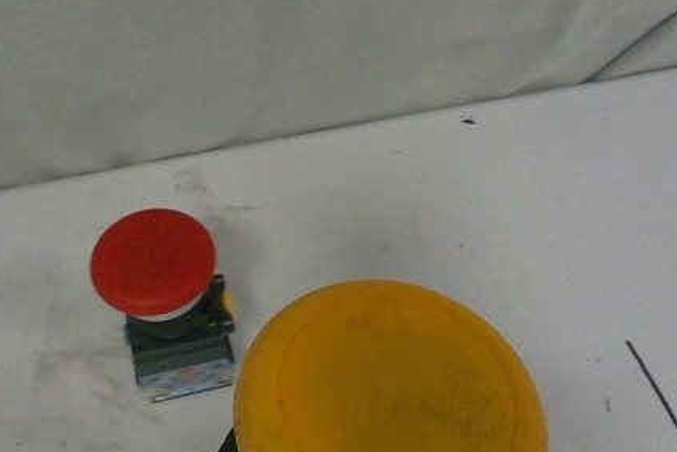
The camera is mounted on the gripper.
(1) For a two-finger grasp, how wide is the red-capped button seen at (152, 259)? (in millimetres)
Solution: The red-capped button seen at (152, 259) measures 37 mm across.
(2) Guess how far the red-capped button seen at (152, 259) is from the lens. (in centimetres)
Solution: The red-capped button seen at (152, 259) lies at roughly 19.0 cm from the camera.
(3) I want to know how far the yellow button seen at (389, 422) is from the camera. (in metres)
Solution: The z-distance from the camera to the yellow button seen at (389, 422) is 0.069 m.
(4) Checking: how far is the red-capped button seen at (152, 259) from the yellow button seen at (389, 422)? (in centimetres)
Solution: The estimated distance from the yellow button seen at (389, 422) to the red-capped button seen at (152, 259) is 13.3 cm.
